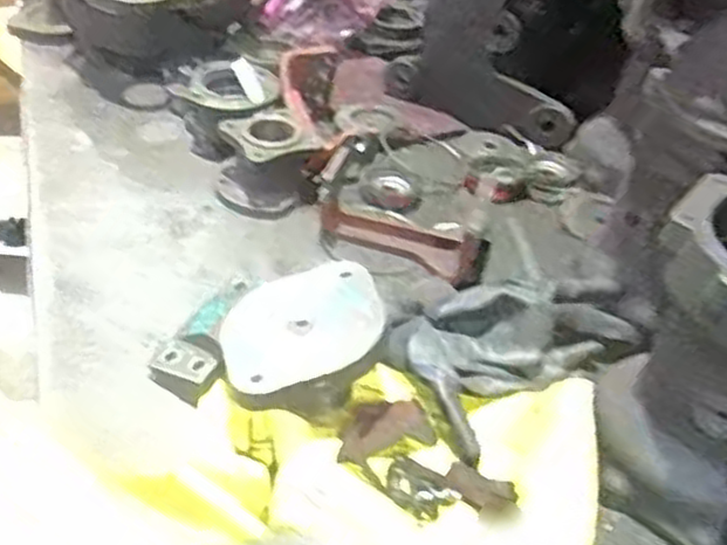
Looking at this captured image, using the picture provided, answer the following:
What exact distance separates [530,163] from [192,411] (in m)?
0.55

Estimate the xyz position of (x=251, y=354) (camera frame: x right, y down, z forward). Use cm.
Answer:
(-9.1, 6.6, 64.7)

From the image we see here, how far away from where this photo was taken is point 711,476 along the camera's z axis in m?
0.65

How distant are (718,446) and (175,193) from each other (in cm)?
58.5

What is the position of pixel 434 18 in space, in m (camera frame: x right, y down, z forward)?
(0.085, -0.337, 1.120)

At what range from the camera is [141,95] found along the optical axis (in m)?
1.10

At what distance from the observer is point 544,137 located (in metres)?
1.09

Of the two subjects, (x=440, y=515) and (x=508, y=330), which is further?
(x=508, y=330)

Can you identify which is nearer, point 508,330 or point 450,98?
point 508,330

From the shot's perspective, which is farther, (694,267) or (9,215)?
(9,215)

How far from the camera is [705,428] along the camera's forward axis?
64.2cm

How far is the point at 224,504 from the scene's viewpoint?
602 millimetres

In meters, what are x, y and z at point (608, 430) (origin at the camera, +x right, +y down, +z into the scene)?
(0.177, 0.121, 0.687)

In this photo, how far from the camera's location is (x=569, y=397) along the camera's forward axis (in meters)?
0.70

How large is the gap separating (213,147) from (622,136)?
0.47m

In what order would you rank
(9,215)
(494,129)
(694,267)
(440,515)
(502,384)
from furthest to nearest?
1. (9,215)
2. (494,129)
3. (502,384)
4. (440,515)
5. (694,267)

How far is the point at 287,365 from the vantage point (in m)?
0.64

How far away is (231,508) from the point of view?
0.60m

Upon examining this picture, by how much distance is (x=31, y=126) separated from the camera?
979 mm

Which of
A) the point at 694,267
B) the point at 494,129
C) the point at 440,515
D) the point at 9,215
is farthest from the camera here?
the point at 9,215

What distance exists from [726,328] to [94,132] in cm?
73.9

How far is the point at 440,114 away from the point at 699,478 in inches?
24.14

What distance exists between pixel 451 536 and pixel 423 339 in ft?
0.57
